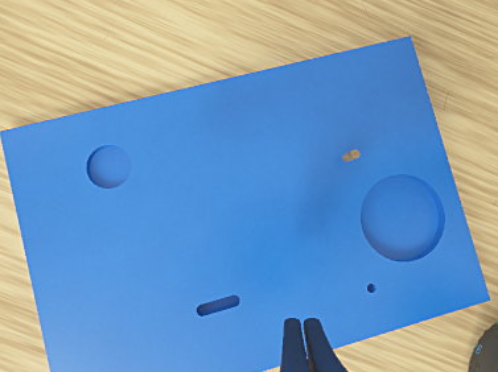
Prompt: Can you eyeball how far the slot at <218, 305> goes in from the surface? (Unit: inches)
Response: ~0.3 in.

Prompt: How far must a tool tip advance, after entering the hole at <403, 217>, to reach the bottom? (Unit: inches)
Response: ~0.3 in.

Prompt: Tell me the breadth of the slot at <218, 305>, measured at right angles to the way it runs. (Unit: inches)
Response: ~0.2 in.

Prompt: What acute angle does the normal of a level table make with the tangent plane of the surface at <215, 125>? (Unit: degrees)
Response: ~90°.

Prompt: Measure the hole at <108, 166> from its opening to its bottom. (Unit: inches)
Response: ~0.2 in.

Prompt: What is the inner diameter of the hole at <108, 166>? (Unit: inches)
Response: ~0.8 in.

